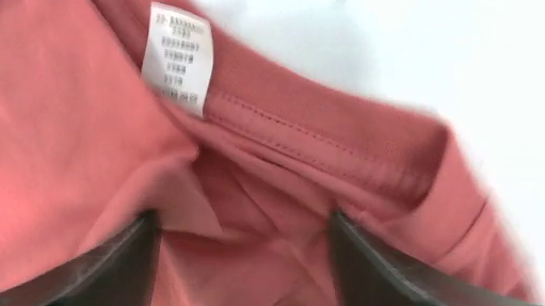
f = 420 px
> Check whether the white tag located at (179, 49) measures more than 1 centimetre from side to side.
yes
